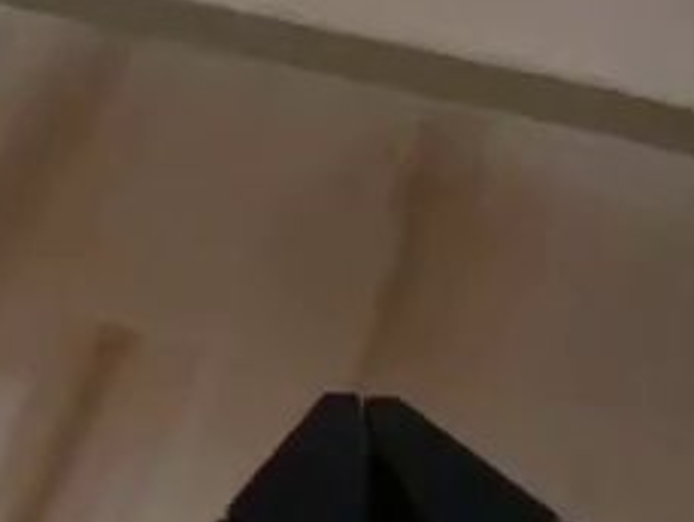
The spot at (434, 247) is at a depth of 330 mm.
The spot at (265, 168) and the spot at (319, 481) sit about 265 mm from each other.
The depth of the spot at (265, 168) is 341 mm.
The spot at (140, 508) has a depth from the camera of 275 mm.
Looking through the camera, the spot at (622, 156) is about 359 mm away.
